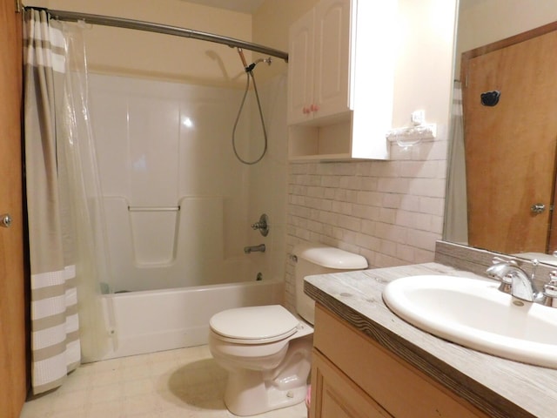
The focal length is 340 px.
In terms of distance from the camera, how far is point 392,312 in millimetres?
748

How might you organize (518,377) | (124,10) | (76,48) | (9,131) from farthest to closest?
1. (124,10)
2. (76,48)
3. (9,131)
4. (518,377)

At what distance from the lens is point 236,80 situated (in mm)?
2824

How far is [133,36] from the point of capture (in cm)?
250

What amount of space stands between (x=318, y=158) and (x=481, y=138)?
66 centimetres

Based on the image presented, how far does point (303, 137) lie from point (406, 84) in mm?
618

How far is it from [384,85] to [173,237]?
1974 millimetres

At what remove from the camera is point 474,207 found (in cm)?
112

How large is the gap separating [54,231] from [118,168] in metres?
1.07

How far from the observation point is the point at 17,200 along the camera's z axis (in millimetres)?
1411

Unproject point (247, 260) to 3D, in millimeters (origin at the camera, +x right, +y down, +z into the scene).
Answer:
(-261, 437, 2869)

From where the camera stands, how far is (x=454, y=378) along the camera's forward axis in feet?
1.76

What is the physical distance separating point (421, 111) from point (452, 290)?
0.67 m

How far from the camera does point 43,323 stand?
153 centimetres

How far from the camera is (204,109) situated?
2742 mm

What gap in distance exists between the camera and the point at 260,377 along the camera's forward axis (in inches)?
61.3

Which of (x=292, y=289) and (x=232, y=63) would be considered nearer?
(x=292, y=289)

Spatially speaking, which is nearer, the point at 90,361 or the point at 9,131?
the point at 9,131

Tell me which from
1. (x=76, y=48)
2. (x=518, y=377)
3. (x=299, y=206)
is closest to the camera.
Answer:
(x=518, y=377)

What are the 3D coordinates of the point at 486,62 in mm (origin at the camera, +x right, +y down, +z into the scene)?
(654, -460, 1066)

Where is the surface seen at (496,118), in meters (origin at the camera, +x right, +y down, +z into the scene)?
(0.67, -0.28, 1.05)

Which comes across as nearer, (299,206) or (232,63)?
(299,206)

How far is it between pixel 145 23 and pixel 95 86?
961 mm
